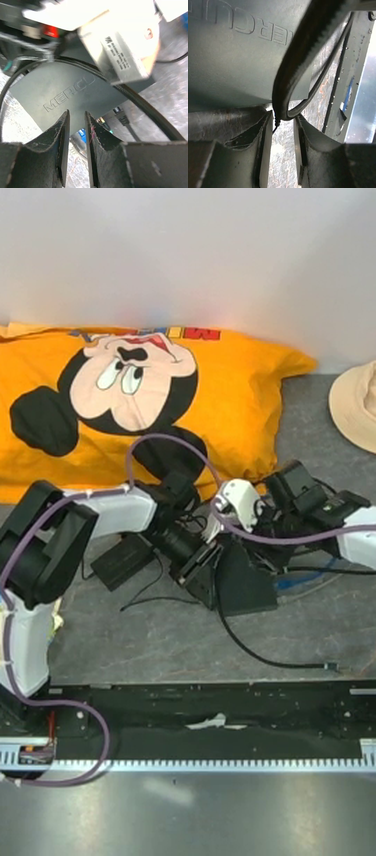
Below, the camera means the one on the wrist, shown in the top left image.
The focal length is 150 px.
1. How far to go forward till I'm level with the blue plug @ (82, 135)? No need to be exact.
2 centimetres.
